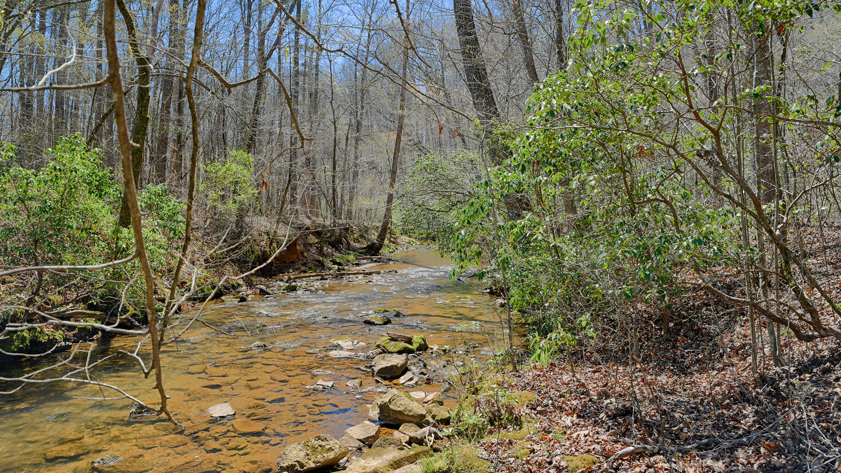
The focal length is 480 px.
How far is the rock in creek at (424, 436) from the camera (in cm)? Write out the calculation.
Edges: (409, 439), (439, 431)
True span ≈ 34.8 cm
Span in the image = √((439 - 409)² + (439 - 431)²) = 31 px
Depth = focal length · true span / span in the image = 480 · 34.8 / 31 = 538.8 cm
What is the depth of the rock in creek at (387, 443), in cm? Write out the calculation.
Edges: (372, 444), (402, 444)
True span ≈ 32.6 cm
Span in the image = 402 - 372 = 30 px
Depth = focal length · true span / span in the image = 480 · 32.6 / 30 = 521.6 cm
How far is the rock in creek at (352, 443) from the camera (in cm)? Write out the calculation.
Edges: (341, 437), (360, 449)
True span ≈ 25.5 cm
Span in the image = √((360 - 341)² + (449 - 437)²) = 22 px
Depth = focal length · true span / span in the image = 480 · 25.5 / 22 = 556.4 cm
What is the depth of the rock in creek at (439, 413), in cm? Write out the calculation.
Edges: (424, 407), (450, 416)
True span ≈ 34.6 cm
Span in the image = √((450 - 424)² + (416 - 407)²) = 28 px
Depth = focal length · true span / span in the image = 480 · 34.6 / 28 = 593.1 cm
